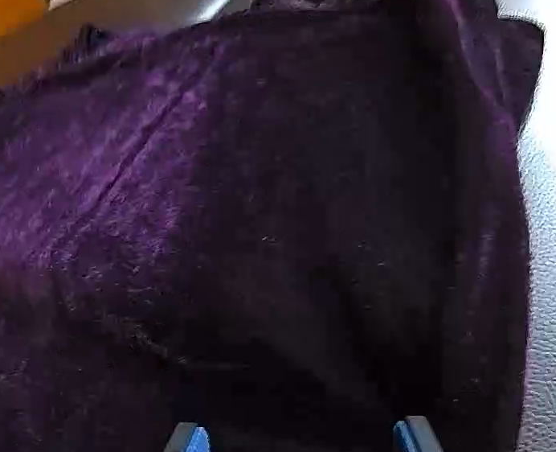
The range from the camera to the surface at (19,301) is 175 millimetres.
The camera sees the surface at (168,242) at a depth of 165 millimetres.
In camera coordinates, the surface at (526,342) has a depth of 105 millimetres.
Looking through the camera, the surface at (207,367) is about 134 millimetres away.
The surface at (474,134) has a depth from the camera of 137 millimetres.
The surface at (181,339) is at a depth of 141 millimetres.
